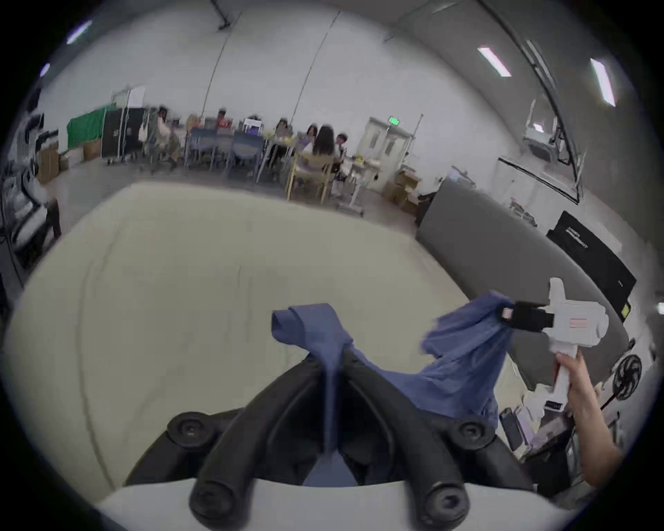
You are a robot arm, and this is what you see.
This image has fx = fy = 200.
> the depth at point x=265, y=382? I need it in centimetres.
Estimated at 33 cm.
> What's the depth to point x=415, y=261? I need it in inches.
About 41 in from the camera.
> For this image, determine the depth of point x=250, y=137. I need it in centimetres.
Looks like 225 cm.
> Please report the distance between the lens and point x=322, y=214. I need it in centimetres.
It's 113 cm away.
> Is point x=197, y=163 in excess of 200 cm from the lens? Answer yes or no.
Yes
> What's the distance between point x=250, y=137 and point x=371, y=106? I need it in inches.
168 in or so.
